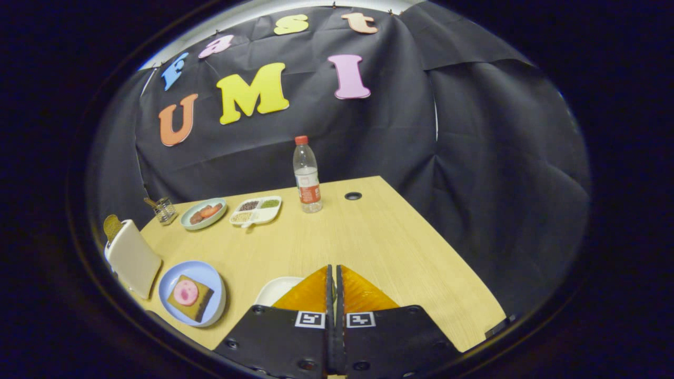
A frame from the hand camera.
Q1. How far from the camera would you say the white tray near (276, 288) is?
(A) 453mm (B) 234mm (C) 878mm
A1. (B)

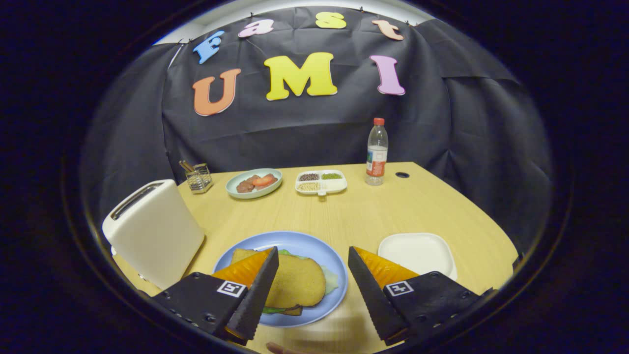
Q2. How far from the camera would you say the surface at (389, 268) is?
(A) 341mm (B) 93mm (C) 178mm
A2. (B)

